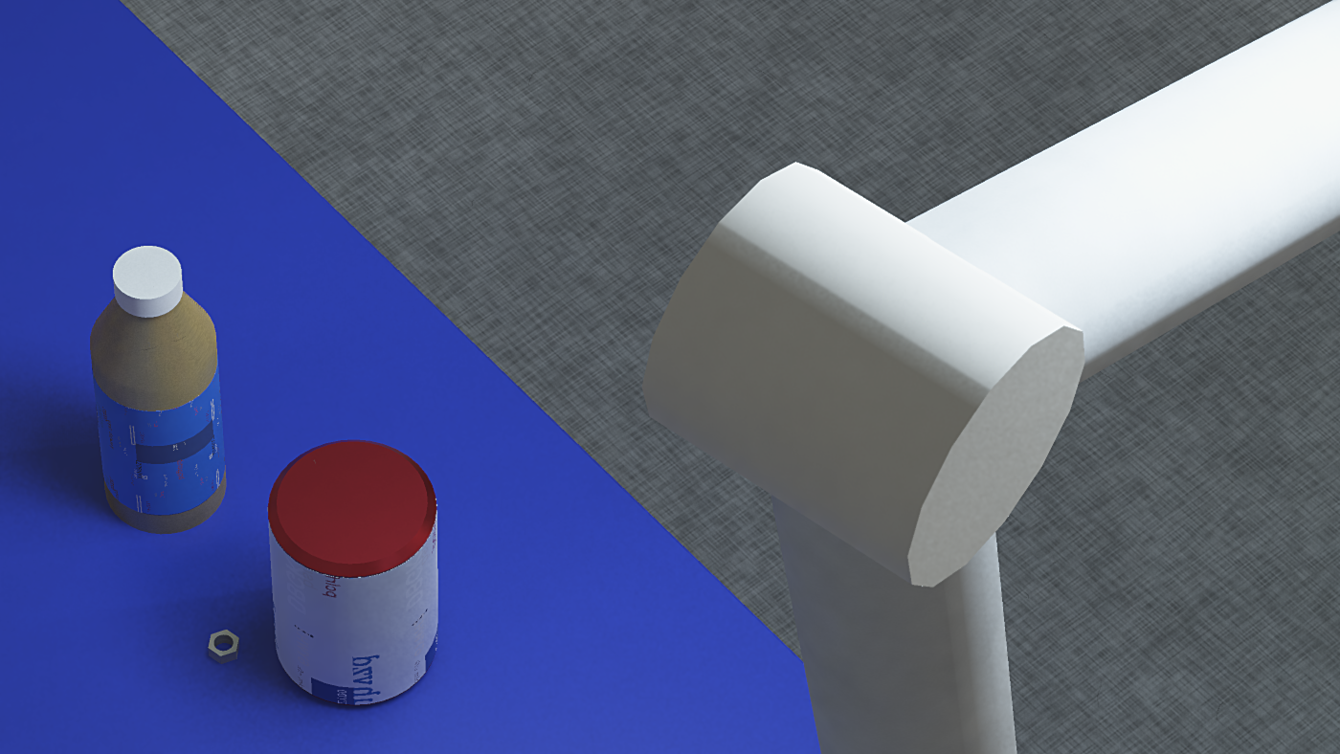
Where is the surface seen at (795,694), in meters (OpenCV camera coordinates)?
(0.057, 0.144, 2.111)

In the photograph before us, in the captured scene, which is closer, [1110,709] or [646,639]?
[646,639]

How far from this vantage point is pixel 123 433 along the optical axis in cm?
209.5

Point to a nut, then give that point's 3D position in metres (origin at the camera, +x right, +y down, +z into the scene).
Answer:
(220, 639), at (-0.205, 0.120, 2.114)

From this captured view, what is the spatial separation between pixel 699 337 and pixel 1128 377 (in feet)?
6.426

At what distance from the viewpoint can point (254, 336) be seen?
2224 mm

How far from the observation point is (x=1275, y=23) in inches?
140.58

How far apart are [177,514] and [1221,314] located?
4.622 feet

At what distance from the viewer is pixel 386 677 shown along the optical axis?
2.081m

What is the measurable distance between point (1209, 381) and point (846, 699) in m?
1.784

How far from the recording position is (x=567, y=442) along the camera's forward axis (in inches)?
86.30

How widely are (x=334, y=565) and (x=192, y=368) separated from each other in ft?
0.400

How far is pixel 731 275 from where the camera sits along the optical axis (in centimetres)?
142.3

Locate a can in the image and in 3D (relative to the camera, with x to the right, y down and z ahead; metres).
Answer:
(354, 571), at (-0.137, 0.084, 2.012)

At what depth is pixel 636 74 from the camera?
3.517m

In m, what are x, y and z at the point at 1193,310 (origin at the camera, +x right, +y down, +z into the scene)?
(0.174, -0.022, 1.545)

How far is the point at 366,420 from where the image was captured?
86.44 inches

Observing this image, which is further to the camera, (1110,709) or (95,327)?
(1110,709)

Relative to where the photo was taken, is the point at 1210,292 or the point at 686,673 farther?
the point at 686,673
